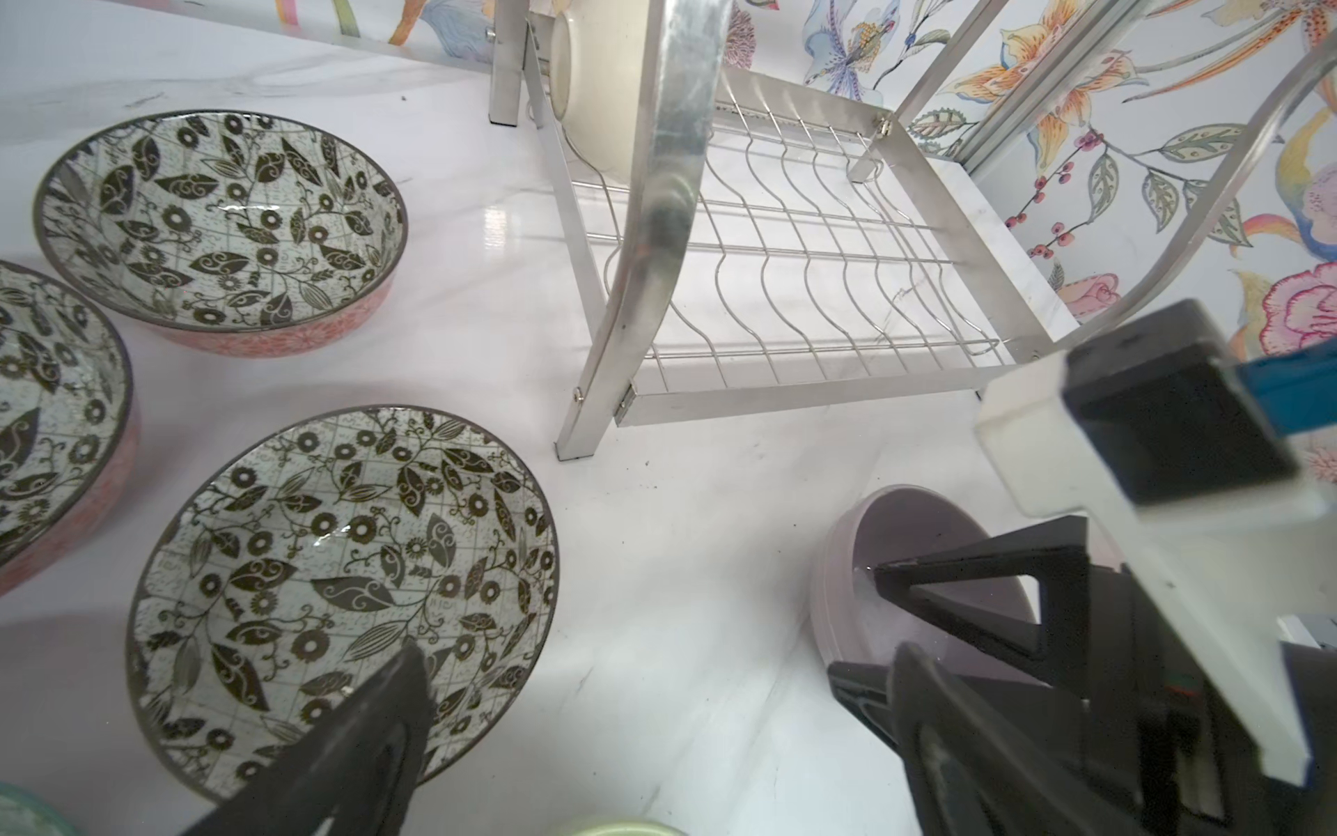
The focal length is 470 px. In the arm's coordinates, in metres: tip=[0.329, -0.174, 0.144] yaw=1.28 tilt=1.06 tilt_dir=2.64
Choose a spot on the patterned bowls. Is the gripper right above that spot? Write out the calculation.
Patterned bowls: at (339, 573)
Spot straight below the gripper: (546, 701)
Gap right in the image ~ -0.088 m
Gap up in the image ~ 0.040 m
Image right, in the arm's axes = (cos(yaw), sin(yaw)) = (cos(1.28), sin(1.28)) = (0.287, 0.958)
Image up, in the arm's axes = (-sin(yaw), cos(yaw)) = (-0.958, 0.287)
Move = gap right * image right + gap up * image up = -0.088 * (0.287, 0.958) + 0.040 * (-0.958, 0.287) = (-0.064, -0.073) m
New position = tip + move = (0.329, -0.174) + (-0.064, -0.073) = (0.265, -0.247) m
Distance to move = sqrt((-0.064)**2 + (-0.073)**2) = 0.097 m
Lined up (within 0.02 m)? 0.097 >= 0.02, so no
